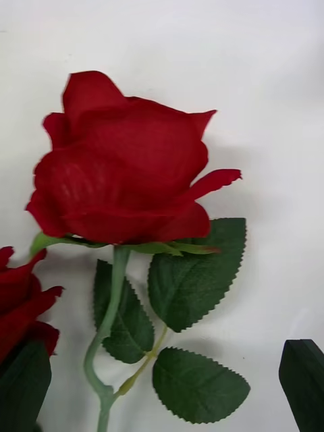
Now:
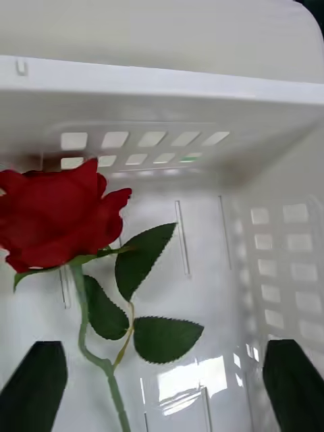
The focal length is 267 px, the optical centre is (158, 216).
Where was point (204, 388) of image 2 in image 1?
out of view
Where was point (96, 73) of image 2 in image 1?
out of view
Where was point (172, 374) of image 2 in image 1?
out of view
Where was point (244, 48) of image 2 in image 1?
out of view
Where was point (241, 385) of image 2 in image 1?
out of view
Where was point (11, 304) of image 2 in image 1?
out of view
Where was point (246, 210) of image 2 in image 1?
out of view
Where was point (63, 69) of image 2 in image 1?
out of view
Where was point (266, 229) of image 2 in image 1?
out of view
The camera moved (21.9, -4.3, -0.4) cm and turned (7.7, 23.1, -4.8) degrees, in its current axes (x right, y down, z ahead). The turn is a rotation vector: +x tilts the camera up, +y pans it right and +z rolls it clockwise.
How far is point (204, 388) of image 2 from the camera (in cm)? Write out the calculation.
Match in image 1: out of view, so can't triangulate
Estimated depth ≈ 24.9 cm
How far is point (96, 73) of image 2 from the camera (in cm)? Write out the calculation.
Match in image 1: out of view, so can't triangulate
Estimated depth ≈ 12.0 cm
